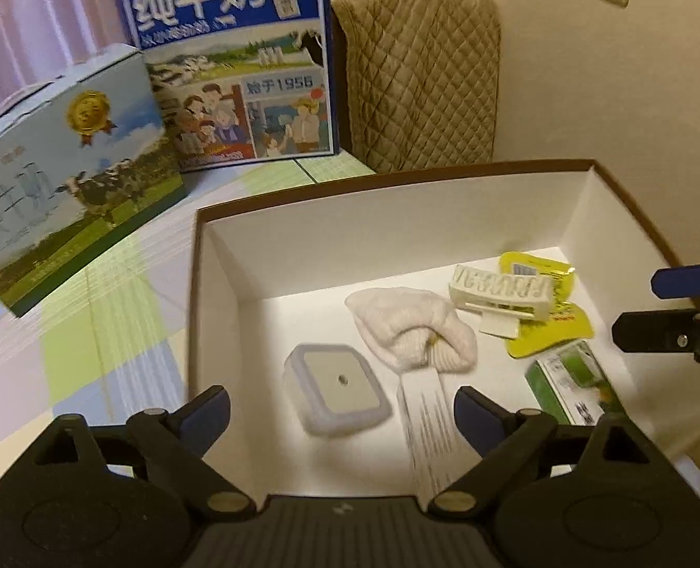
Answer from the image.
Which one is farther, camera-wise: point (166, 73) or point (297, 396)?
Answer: point (166, 73)
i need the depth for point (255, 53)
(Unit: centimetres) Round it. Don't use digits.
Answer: thirty-six centimetres
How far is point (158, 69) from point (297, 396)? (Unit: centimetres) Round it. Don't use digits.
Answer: thirty-nine centimetres
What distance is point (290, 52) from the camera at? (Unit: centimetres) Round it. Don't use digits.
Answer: thirty-seven centimetres
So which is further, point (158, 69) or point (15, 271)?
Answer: point (158, 69)
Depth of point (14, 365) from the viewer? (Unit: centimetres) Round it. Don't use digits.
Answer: thirty centimetres
